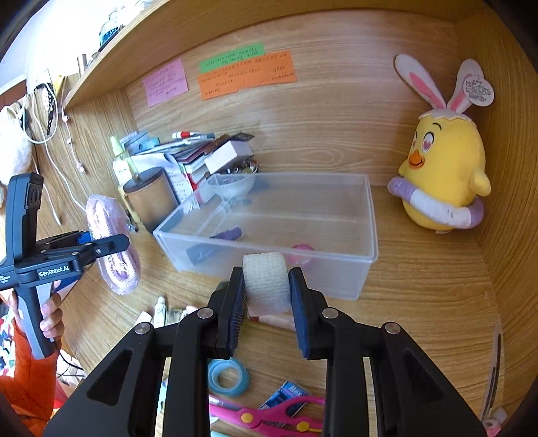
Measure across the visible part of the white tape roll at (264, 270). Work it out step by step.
Actual size ≈ 3.6 cm
Opposite edges: (263, 253), (270, 314)
Size in pixels = √((270 − 263)² + (314 − 253)²) = 61 px
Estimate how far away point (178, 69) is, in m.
0.34
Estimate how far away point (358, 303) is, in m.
0.20
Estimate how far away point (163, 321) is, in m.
0.21
